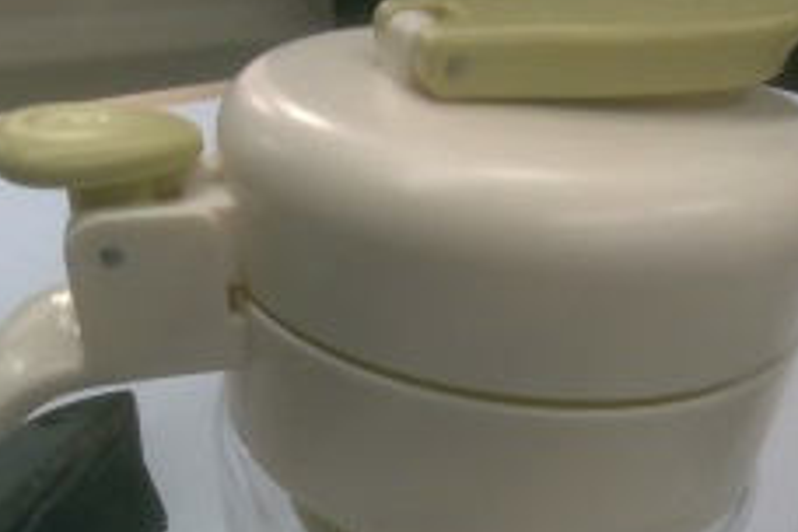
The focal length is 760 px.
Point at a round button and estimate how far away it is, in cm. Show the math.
Position in the image: (96, 148)
Endpoints: (94, 103), (94, 204)
Size in pixels = 204 − 103 = 101 px
Physical size ≈ 1.1 cm
Distance from the camera = focal length × physical size ÷ size in pixels = 760 × 1.1 ÷ 101 = 8.3 cm
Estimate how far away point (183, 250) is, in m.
0.084
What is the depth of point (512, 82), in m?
0.082
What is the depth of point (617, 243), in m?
0.073
